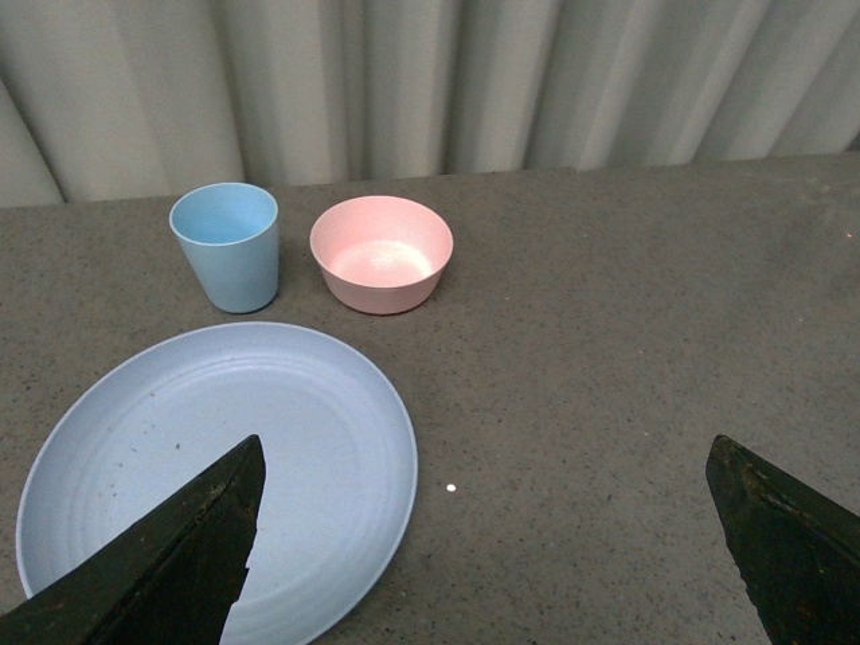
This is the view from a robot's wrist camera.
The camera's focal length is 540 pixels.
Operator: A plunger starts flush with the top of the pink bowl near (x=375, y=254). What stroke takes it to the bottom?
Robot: 4.4 cm
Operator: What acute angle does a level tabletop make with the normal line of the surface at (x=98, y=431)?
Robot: 41°
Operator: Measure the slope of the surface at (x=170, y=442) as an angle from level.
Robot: 3°
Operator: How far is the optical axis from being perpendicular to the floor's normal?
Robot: 46°
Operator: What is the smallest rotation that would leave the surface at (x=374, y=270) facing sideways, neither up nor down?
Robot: 85°
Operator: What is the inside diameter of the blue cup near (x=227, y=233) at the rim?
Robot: 7.4 cm
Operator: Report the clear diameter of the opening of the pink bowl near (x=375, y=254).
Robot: 11.7 cm
